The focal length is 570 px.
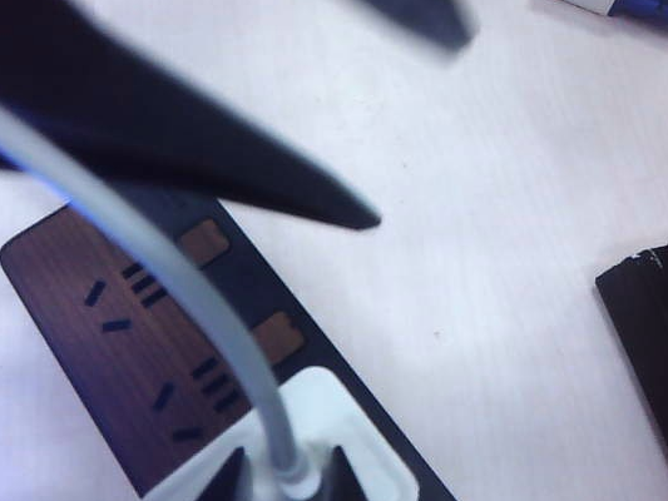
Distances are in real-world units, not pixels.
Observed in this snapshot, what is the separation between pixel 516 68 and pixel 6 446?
9.45 inches

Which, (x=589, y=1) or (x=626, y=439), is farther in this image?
(x=589, y=1)

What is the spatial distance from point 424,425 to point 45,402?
0.427 feet

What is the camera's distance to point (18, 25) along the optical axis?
0.222 ft

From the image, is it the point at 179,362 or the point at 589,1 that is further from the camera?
the point at 589,1

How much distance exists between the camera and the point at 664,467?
0.185 metres

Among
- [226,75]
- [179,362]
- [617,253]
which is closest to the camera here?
[179,362]

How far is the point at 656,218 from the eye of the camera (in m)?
0.214

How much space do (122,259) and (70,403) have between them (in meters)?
0.059

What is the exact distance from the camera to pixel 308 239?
0.217 m

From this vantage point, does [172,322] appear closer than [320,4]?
Yes

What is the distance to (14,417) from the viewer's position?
199 mm

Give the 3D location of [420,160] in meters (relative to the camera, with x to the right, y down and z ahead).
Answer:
(0.035, -0.036, 0.226)

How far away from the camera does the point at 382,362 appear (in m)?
0.200

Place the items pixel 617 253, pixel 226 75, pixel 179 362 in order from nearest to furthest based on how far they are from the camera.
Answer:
pixel 179 362, pixel 617 253, pixel 226 75

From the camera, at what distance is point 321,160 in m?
0.229

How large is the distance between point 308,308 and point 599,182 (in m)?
0.122

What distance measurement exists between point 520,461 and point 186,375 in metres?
0.111

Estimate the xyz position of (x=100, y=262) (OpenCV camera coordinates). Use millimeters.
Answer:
(-73, 4, 181)

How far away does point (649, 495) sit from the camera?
0.182 meters

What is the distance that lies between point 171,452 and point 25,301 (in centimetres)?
6.7

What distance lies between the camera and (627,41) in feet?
0.792

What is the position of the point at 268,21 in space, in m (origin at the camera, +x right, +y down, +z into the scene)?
(-0.029, -0.102, 0.253)
